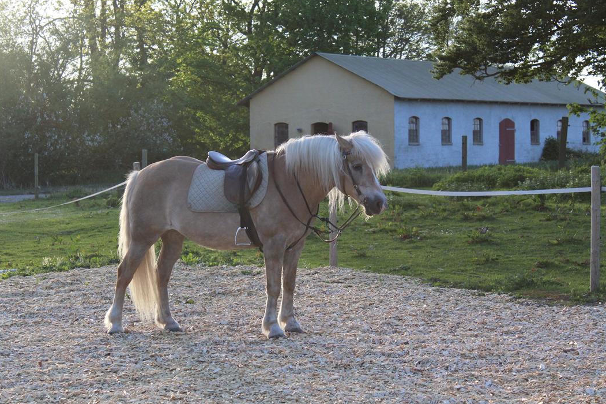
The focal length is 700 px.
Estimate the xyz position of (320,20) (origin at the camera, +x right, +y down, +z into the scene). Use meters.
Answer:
(1.00, -10.16, 39.16)

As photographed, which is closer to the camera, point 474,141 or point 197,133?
point 474,141

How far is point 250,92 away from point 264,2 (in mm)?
5534

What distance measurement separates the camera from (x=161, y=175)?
682 centimetres

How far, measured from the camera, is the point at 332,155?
6.14 metres

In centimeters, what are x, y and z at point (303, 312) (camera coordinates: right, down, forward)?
(1, 120, 755)

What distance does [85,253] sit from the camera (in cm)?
1214

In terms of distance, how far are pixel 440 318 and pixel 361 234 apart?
6.29m

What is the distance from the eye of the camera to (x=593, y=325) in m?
6.62

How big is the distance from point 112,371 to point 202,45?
35.6 metres

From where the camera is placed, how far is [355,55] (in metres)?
39.8

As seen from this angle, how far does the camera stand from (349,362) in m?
5.56

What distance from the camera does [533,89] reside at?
124 ft

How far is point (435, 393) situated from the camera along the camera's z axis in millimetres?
4736

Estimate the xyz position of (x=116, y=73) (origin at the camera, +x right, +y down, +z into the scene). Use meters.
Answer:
(-9.86, -6.79, 37.21)

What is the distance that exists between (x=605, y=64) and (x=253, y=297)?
32.7ft

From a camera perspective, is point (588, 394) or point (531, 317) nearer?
point (588, 394)

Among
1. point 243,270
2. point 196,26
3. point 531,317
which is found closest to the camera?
point 531,317

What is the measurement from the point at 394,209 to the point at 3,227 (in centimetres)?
889

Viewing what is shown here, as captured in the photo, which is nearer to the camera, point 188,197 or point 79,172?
point 188,197

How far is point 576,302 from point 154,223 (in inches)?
185

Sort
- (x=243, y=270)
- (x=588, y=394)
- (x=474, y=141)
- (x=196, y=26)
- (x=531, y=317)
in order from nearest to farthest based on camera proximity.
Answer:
(x=588, y=394) < (x=531, y=317) < (x=243, y=270) < (x=474, y=141) < (x=196, y=26)

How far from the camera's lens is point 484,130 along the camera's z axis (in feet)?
111
